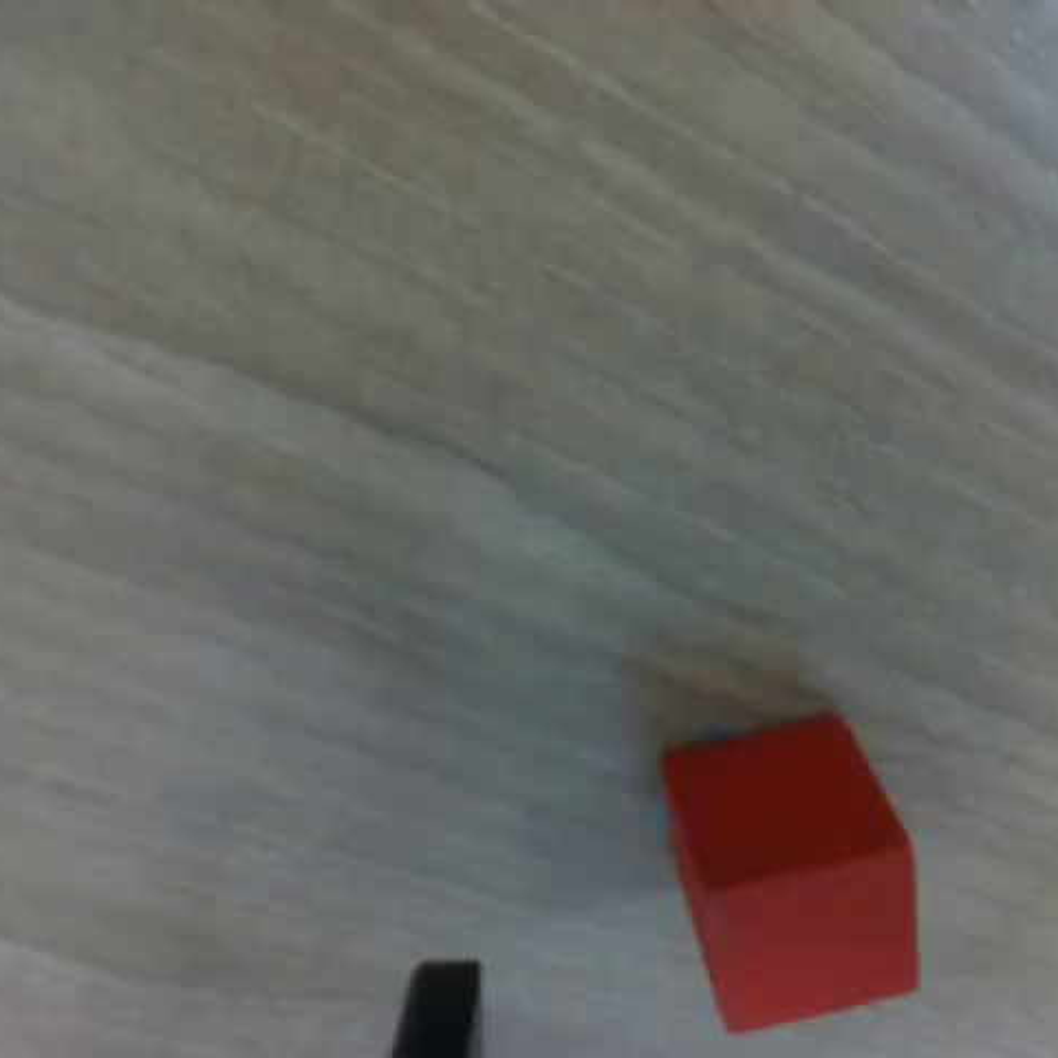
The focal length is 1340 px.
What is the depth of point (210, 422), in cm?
14.4
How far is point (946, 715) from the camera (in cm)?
18.3
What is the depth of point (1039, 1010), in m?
0.217
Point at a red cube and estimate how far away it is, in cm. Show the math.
Position in the image: (794, 858)
Edge pixels: (767, 731), (828, 1013)
Span in the image = √((828 − 767)² + (1013 − 731)²) = 289 px
Real span ≈ 3.5 cm
Depth = focal length × real span ÷ span in the image = 1340 × 3.5 ÷ 289 = 16.2 cm
